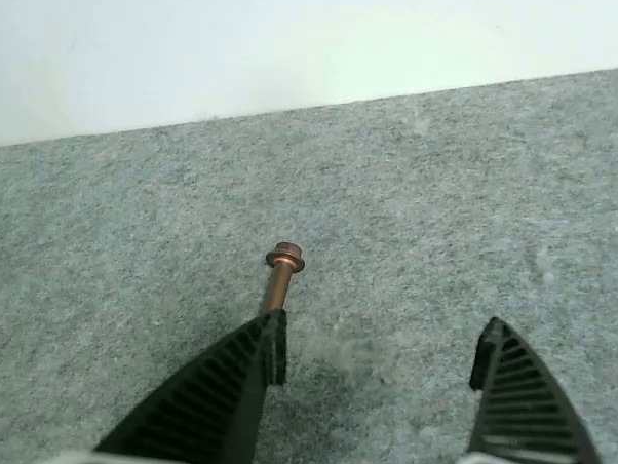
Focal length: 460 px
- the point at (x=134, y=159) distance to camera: 0.358 m
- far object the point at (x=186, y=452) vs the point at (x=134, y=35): the point at (x=134, y=35)
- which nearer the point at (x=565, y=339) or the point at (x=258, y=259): the point at (x=565, y=339)
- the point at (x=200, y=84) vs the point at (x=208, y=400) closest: the point at (x=208, y=400)
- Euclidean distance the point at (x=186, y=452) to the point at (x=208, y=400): 0.012 m
